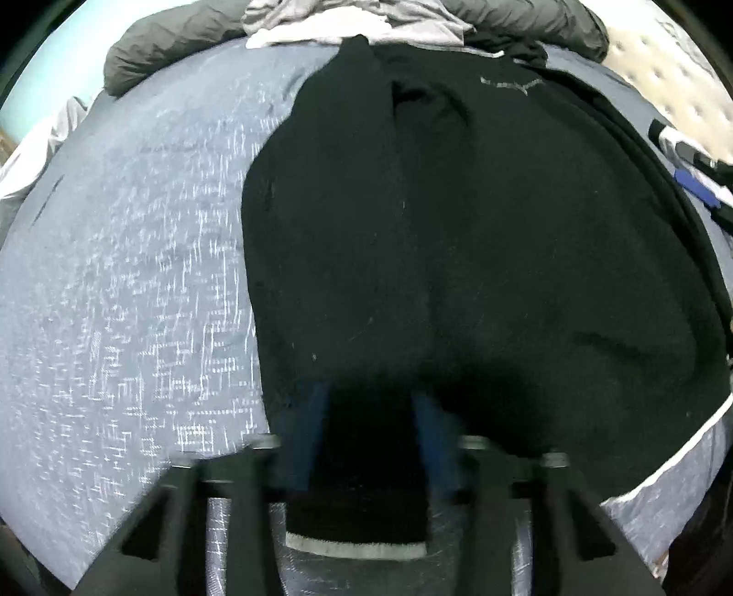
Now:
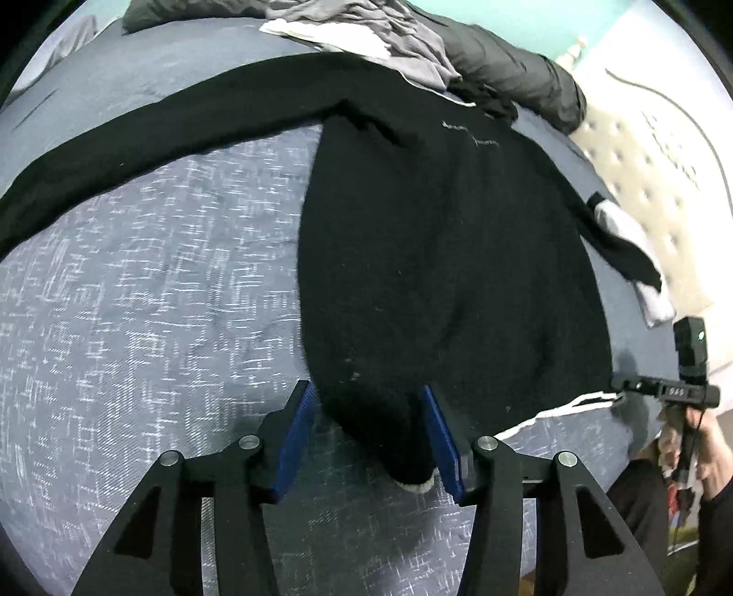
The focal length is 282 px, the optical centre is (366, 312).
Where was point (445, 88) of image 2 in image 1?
[462, 44]
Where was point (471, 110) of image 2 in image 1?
[502, 59]
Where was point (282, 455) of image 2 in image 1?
on the gripper
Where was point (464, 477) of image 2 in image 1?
on the gripper
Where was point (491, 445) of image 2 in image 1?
on the gripper
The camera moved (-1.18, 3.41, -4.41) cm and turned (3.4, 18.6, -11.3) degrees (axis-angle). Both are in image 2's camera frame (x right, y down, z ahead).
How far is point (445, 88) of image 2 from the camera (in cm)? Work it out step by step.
Match in image 1: (462, 44)
Lens distortion: too large to triangulate
Depth: about 47.5 cm
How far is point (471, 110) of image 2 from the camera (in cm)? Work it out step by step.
Match in image 1: (502, 59)
Lens distortion: too large to triangulate
Depth: about 41.9 cm
